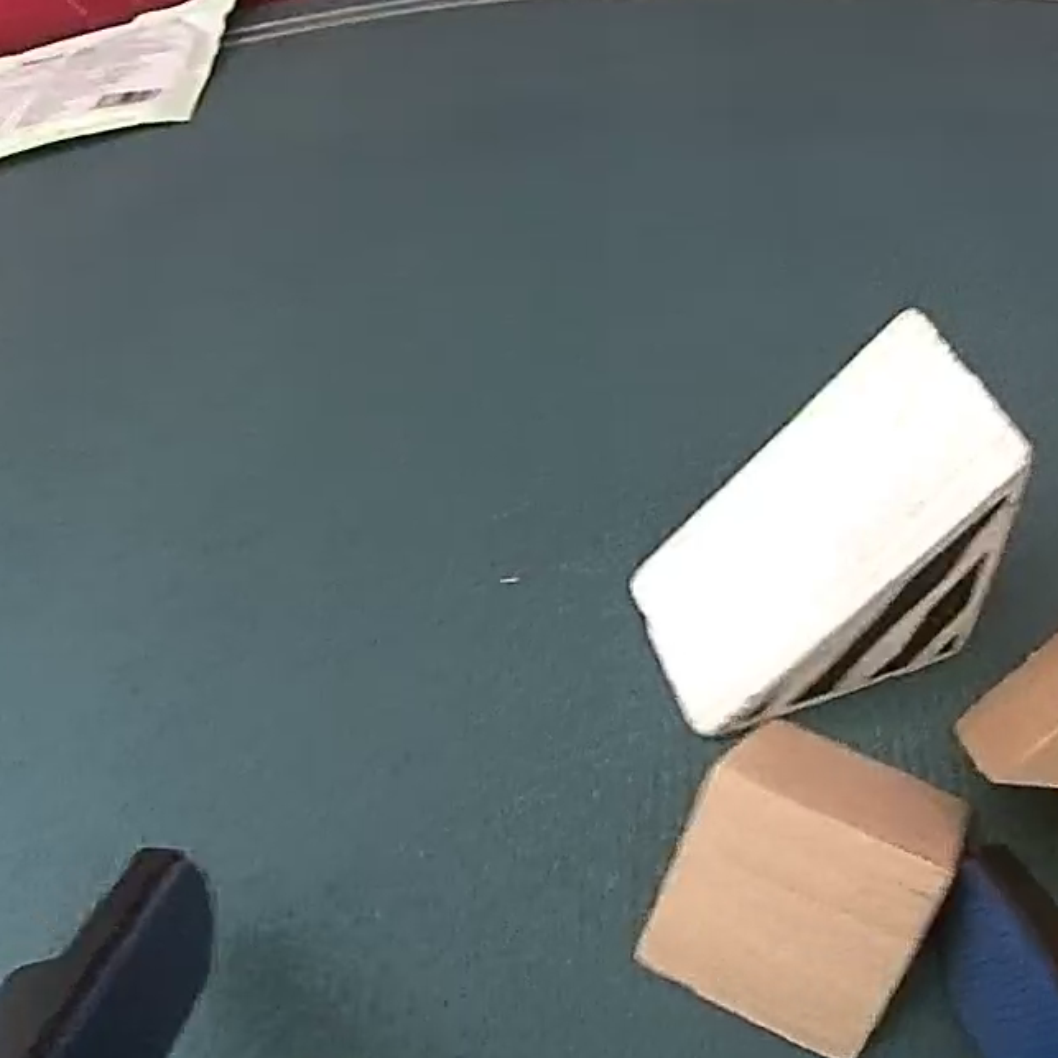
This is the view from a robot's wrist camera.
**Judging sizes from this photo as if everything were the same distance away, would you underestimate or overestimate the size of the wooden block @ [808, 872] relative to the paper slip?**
Overestimate

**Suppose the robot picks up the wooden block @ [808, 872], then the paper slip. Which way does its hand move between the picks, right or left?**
Left

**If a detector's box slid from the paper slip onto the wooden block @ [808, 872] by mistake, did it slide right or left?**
Right

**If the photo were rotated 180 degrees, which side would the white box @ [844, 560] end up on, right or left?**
Left

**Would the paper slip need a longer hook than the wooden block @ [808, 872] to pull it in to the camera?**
Yes

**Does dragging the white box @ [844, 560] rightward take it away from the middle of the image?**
Yes

